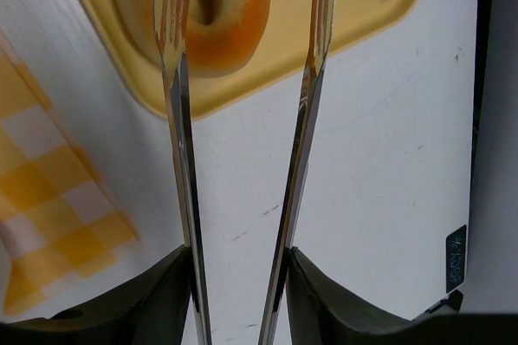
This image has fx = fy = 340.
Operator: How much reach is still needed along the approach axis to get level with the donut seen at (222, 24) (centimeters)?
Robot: 10.3 cm
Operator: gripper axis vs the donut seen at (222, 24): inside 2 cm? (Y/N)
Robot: N
